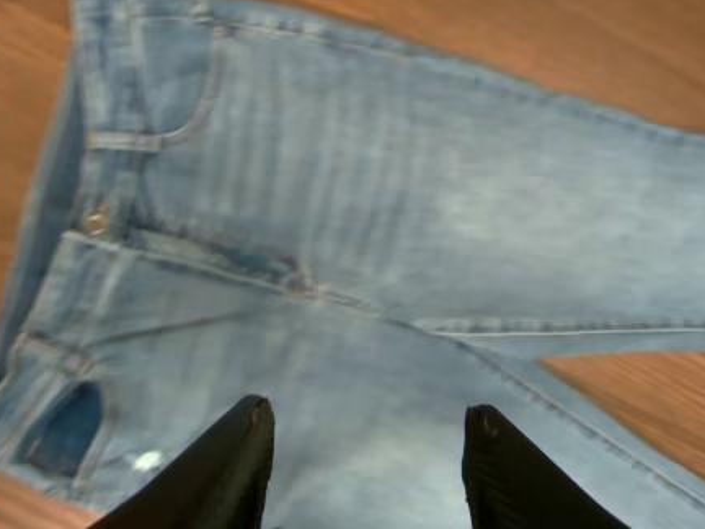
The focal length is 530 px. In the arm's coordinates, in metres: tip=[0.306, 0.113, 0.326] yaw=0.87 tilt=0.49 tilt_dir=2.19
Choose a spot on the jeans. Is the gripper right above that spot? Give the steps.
Jeans: pixel (343, 224)
Going straight down, the gripper lands at: (315, 286)
Error right in the image ≈ 0.023 m
Error up in the image ≈ 0.051 m
Image right, in the arm's axes = (cos(yaw), sin(yaw)) = (cos(0.87), sin(0.87)) = (0.645, 0.764)
Image up, in the arm's axes = (-sin(yaw), cos(yaw)) = (-0.764, 0.645)
Move = error right × image right + error up × image up = 0.023 × (0.645, 0.764) + 0.051 × (-0.764, 0.645) = (-0.024, 0.050) m
New position = tip + move = (0.306, 0.113) + (-0.024, 0.050) = (0.282, 0.163) m
Length of the move = √((-0.024)² + 0.050²) = 0.055 m
Lined up (within 0.02 m)? 0.055 ≥ 0.02, so no
